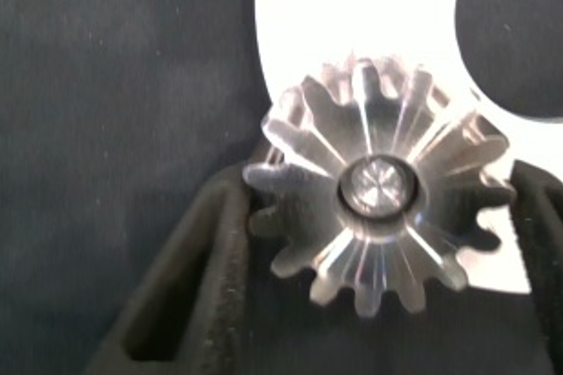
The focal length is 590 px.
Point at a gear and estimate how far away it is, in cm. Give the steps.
Location: (379, 184)
Edges: (312, 300), (431, 77)
Size in the image = √((431 - 312)² + (300 - 77)²) = 253 px
Real size ≈ 4.6 cm
Distance from the camera = focal length × real size / size in the image = 590 × 4.6 / 253 = 10.7 cm
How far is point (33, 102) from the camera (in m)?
0.14
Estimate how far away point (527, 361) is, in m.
0.16
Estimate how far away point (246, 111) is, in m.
0.14
